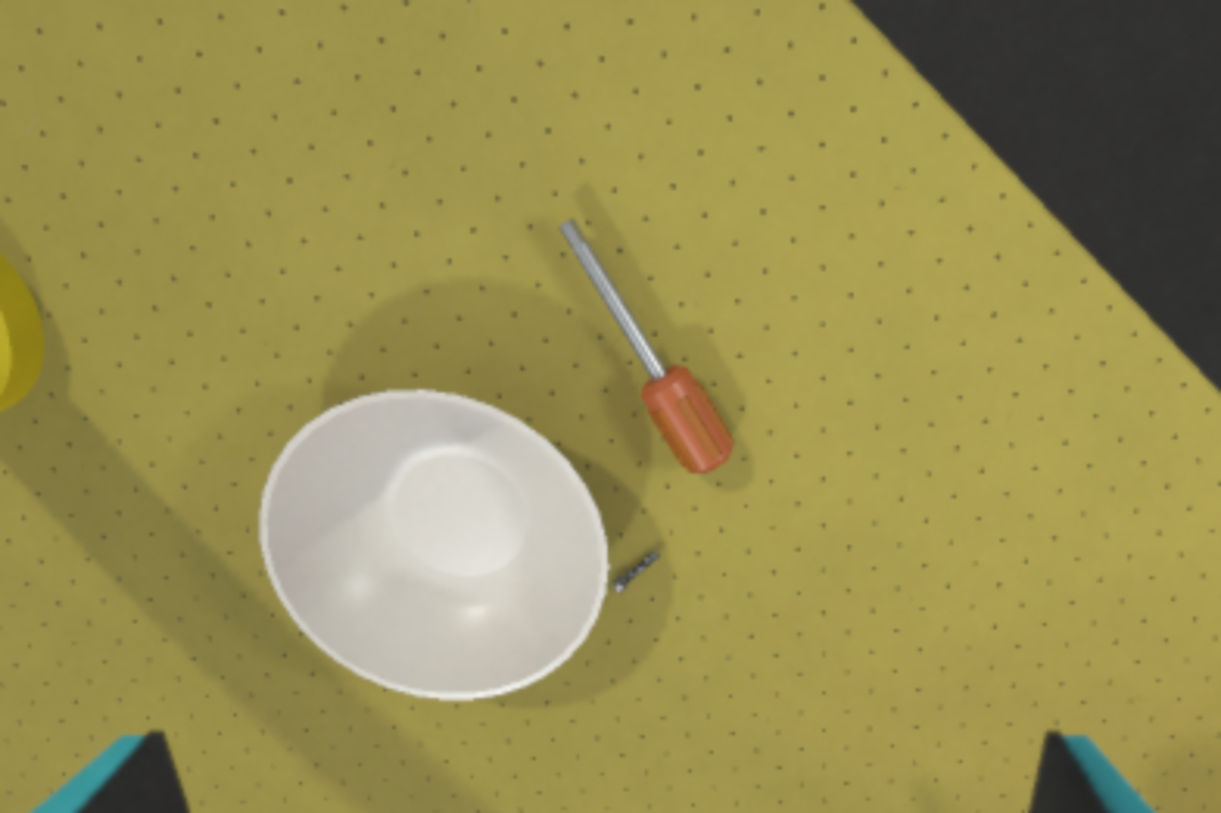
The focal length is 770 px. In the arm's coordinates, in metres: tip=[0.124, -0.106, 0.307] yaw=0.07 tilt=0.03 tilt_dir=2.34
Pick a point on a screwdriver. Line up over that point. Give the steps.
Screwdriver: pixel (668, 384)
Going straight down, the gripper lands at: (680, 322)
Error right in the picture ~ -0.003 m
Error up in the picture ~ -0.021 m
Picture right, in the arm's axes = (cos(yaw), sin(yaw)) = (cos(0.07), sin(0.07)) = (0.998, 0.070)
Picture up, in the arm's axes = (-sin(yaw), cos(yaw)) = (-0.070, 0.998)
Move = error right * picture right + error up * picture up = -0.003 * (0.998, 0.070) + (-0.021) * (-0.070, 0.998) = (-0.002, -0.021) m
New position = tip + move = (0.124, -0.106) + (-0.002, -0.021) = (0.122, -0.127) m
Length of the move = sqrt((-0.002)**2 + (-0.021)**2) = 0.021 m
Lined up already (within 0.02 m)? 0.021 >= 0.02, so no
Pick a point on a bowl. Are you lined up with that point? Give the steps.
Bowl: pixel (434, 543)
Going straight down, the gripper lands at: (680, 322)
Error right in the picture ~ -0.113 m
Error up in the picture ~ -0.102 m
Picture right, in the arm's axes = (cos(yaw), sin(yaw)) = (cos(0.07), sin(0.07)) = (0.998, 0.070)
Picture up, in the arm's axes = (-sin(yaw), cos(yaw)) = (-0.070, 0.998)
Move = error right * picture right + error up * picture up = -0.113 * (0.998, 0.070) + (-0.102) * (-0.070, 0.998) = (-0.106, -0.110) m
New position = tip + move = (0.124, -0.106) + (-0.106, -0.110) = (0.018, -0.216) m
Length of the move = sqrt((-0.106)**2 + (-0.110)**2) = 0.153 m
Lined up (within 0.02 m)? 0.153 >= 0.02, so no
